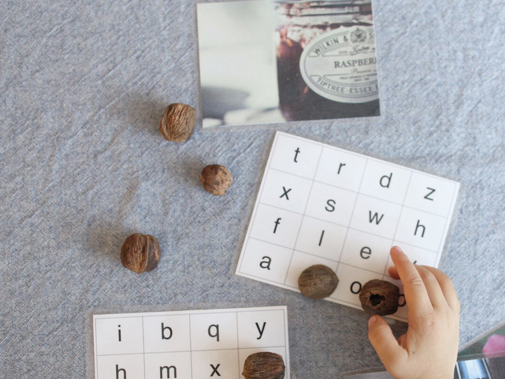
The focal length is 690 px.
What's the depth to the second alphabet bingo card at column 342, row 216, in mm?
Its depth is about 549 mm.

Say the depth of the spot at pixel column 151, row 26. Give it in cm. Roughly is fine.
Approximately 56 cm.

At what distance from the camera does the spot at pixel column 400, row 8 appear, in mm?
562 mm, roughly.

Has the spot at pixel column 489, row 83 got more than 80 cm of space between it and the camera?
No

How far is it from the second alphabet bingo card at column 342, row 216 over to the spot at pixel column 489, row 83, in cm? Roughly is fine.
My estimate is 16 cm.

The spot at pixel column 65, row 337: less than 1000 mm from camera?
Yes

